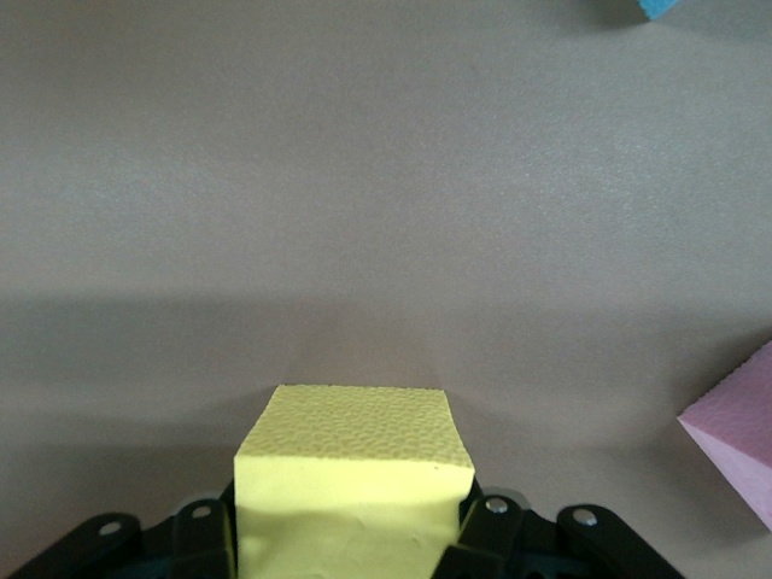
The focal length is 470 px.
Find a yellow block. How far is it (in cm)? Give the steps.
Position in the image: (355, 475)
Opposite edges: (235, 482), (471, 482)
Size in the image = 471 - 235 = 236 px
Actual size: about 5.6 cm
Depth = focal length * actual size / size in the image = 470 * 5.6 / 236 = 11.2 cm
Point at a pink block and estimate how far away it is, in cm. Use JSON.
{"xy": [730, 421], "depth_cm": 15.6}
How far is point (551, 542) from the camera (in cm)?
10.6
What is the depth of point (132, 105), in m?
0.161
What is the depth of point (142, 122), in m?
0.161
